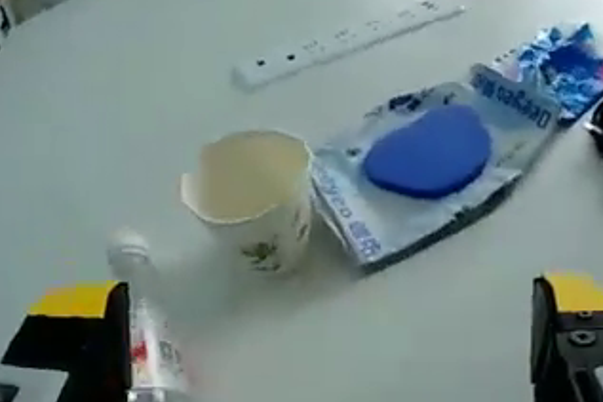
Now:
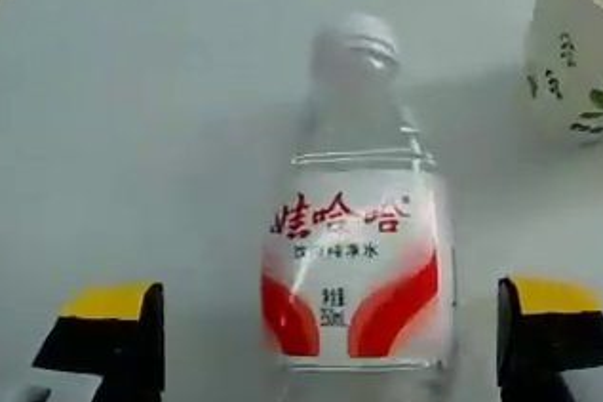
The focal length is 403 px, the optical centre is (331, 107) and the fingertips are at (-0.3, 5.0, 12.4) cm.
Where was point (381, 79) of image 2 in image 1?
[139, 267]
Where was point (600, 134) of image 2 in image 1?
[280, 268]
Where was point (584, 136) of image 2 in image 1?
[270, 272]
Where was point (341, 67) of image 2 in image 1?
[121, 263]
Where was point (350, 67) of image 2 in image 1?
[125, 263]
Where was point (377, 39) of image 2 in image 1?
[136, 245]
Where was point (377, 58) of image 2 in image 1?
[136, 256]
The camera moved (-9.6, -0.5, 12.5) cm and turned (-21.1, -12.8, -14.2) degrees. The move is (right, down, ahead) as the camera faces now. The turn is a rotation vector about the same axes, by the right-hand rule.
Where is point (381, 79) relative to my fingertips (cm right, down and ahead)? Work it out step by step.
Same point in image 1: (139, 267)
Lens distortion: too large to triangulate
Depth by eye ≈ 13.0 cm
Right of the camera = (x - centre x) · depth / focal length = (381 - 331) · 13.0 / 403 = 1.6 cm
Down from the camera = (y - centre y) · depth / focal length = (79 - 107) · 13.0 / 403 = -0.9 cm
Offset = (right, down, depth) - fingertips = (1.6, -0.9, 13.0) - (-0.3, 5.0, 12.4) = (1.9, -5.9, 0.6) cm
Is that point where the fingertips would close? no
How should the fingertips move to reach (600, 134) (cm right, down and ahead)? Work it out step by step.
Same point in image 1: (280, 268)
Lens distortion: too large to triangulate
Depth by eye ≈ 13.8 cm
Right of the camera ≈ 11.0 cm
Down from the camera ≈ 1.1 cm
Offset = (right, down, depth) - fingertips = (11.0, 1.1, 13.8) - (-0.3, 5.0, 12.4) = (11.3, -3.9, 1.4) cm
Is that point where the fingertips would close? no
